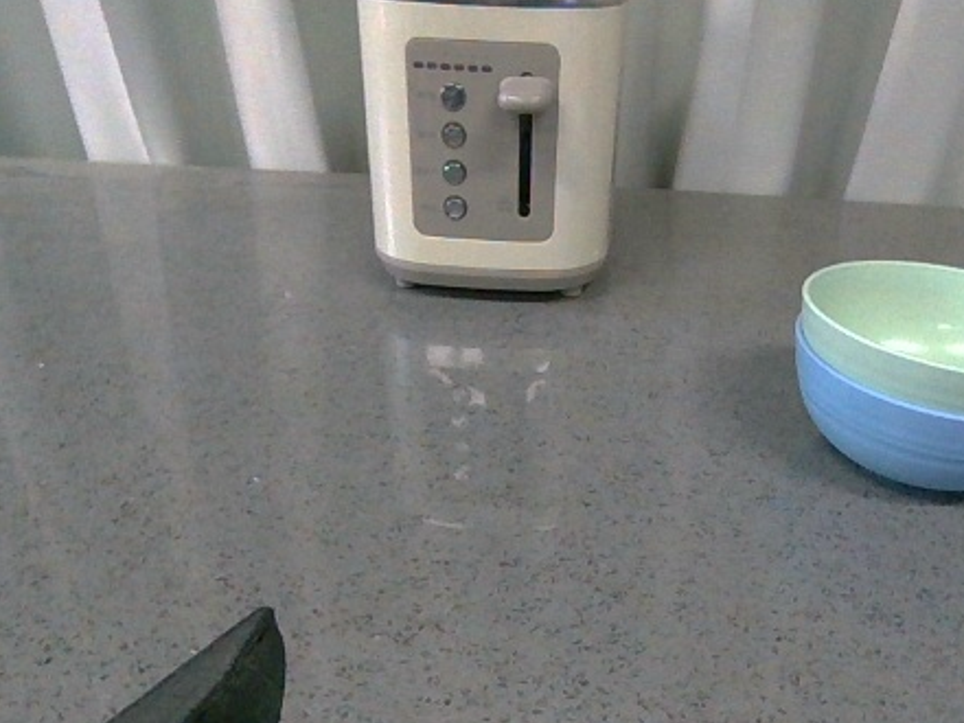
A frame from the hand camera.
**please estimate depth for the green bowl at column 936, row 336**
I'd say 0.441 m.

**How far left/right must the TCP travel to sit in line with the green bowl at column 936, row 336?**
It's 0.184 m right.

**How far is it, along the gripper's heading, from the fingertips to the blue bowl at column 916, row 445?**
0.229 m from the fingertips.

**Check: the blue bowl at column 916, row 445 lies to the left of the end effector?**
no

